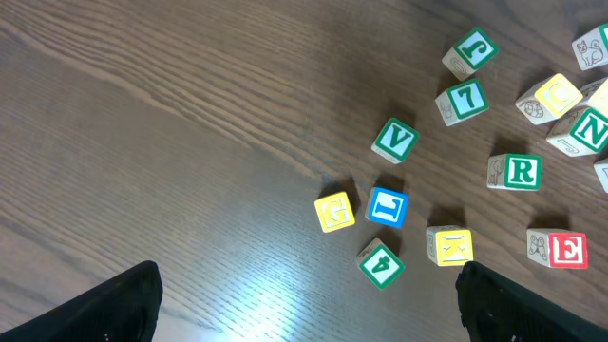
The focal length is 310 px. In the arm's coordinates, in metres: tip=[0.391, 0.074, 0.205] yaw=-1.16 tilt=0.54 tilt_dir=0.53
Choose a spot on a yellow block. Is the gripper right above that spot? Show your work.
Yellow block: at (332, 205)
Going straight down, the gripper lands at: (318, 224)
Error right in the image ≈ 0.013 m
Error up in the image ≈ 0.017 m
Image right, in the arm's axes = (cos(yaw), sin(yaw)) = (cos(-1.16), sin(-1.16)) = (0.399, -0.917)
Image up, in the arm's axes = (-sin(yaw), cos(yaw)) = (0.917, 0.399)
Move = error right × image right + error up × image up = 0.013 × (0.399, -0.917) + 0.017 × (0.917, 0.399) = (0.021, -0.005) m
New position = tip + move = (0.391, 0.074) + (0.021, -0.005) = (0.412, 0.069) m
Length of the move = √(0.021² + (-0.005)²) = 0.022 m
Lined up (within 0.02 m)? 0.022 ≥ 0.02, so no
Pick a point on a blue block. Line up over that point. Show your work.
Blue block: at (387, 205)
Going straight down, the gripper lands at: (318, 224)
Error right in the image ≈ 0.060 m
Error up in the image ≈ 0.018 m
Image right, in the arm's axes = (cos(yaw), sin(yaw)) = (cos(-1.16), sin(-1.16)) = (0.399, -0.917)
Image up, in the arm's axes = (-sin(yaw), cos(yaw)) = (0.917, 0.399)
Move = error right × image right + error up × image up = 0.060 × (0.399, -0.917) + 0.018 × (0.917, 0.399) = (0.040, -0.048) m
New position = tip + move = (0.391, 0.074) + (0.040, -0.048) = (0.431, 0.026) m
Length of the move = √(0.040² + (-0.048)²) = 0.062 m
Lined up before moving (within 0.02 m)? 0.062 ≥ 0.02, so no
